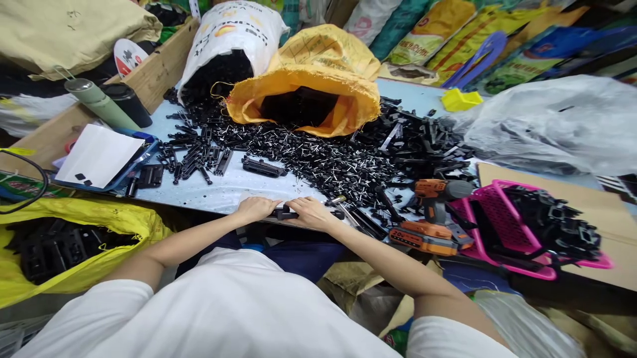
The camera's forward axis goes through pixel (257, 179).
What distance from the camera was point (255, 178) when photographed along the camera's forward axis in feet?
1.81

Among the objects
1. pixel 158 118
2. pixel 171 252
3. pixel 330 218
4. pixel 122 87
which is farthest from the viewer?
pixel 158 118

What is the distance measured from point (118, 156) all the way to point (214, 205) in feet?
1.06

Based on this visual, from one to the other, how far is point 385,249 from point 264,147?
1.588 feet

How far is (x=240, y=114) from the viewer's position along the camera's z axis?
1.843 feet

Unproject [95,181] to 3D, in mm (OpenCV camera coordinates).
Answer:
(-419, 7, 408)

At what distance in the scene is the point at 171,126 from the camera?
637mm

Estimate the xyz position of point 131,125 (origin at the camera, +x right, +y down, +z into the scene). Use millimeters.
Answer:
(-445, -255, 558)

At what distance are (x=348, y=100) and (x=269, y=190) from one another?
17.06 inches

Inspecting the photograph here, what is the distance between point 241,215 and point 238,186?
0.554 ft

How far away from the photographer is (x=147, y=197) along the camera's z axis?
490 millimetres

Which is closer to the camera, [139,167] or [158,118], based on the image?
[139,167]

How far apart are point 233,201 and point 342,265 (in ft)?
2.14

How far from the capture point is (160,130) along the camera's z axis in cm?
62.1

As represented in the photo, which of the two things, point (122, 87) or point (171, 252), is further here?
point (122, 87)

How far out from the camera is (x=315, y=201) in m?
0.39

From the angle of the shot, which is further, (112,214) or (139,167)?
(139,167)

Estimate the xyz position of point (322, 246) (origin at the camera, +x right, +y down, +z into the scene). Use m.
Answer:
(0.208, 0.283, 0.505)

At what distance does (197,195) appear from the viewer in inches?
19.97

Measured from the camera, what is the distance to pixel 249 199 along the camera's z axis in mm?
413

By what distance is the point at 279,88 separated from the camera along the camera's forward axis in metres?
0.51

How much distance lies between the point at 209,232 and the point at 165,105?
74.8 centimetres

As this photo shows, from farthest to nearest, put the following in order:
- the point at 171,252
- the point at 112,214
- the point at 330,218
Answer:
the point at 112,214, the point at 330,218, the point at 171,252
